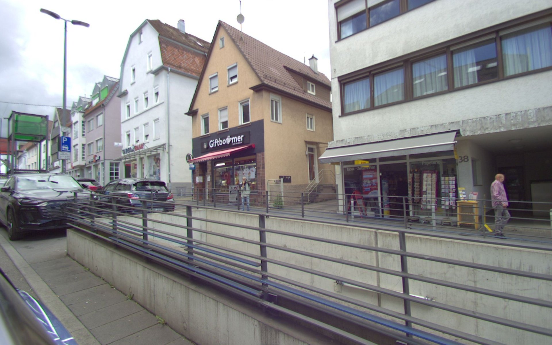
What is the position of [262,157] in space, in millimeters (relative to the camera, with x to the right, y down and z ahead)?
(-514, -781, 16113)

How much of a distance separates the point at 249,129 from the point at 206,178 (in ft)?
19.5

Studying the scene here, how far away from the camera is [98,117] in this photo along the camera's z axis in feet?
116

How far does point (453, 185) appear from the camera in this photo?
970cm

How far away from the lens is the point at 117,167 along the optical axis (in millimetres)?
39140

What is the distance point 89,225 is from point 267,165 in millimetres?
9651

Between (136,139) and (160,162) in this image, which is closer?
(160,162)

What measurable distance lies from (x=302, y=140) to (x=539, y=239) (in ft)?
42.4

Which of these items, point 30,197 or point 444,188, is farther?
point 444,188

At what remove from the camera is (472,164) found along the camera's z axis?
9.60 meters

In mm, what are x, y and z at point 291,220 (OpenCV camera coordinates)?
(777, 1848, 11130)

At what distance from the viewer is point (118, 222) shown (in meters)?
9.55

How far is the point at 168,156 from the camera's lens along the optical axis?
23582mm

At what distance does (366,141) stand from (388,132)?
33.6 inches

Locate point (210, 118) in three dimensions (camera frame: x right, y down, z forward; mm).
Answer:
(-4163, -3496, 19522)

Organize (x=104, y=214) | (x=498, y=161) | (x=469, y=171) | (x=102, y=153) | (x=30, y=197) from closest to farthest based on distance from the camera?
1. (x=104, y=214)
2. (x=30, y=197)
3. (x=469, y=171)
4. (x=498, y=161)
5. (x=102, y=153)

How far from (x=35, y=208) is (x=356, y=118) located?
1131 centimetres

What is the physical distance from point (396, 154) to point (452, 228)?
9.61 feet

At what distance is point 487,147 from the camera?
1243 centimetres

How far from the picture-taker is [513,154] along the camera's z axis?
15494 millimetres

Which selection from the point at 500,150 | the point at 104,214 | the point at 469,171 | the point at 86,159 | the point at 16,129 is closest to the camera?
the point at 104,214

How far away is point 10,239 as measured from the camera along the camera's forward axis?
6.81 m

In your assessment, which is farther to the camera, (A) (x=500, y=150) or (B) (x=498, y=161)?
(B) (x=498, y=161)
